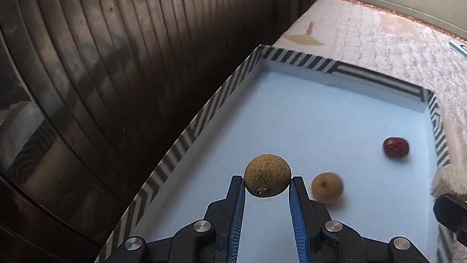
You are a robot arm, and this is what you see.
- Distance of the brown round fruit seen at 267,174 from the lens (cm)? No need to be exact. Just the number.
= 11
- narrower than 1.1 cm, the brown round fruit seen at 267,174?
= no
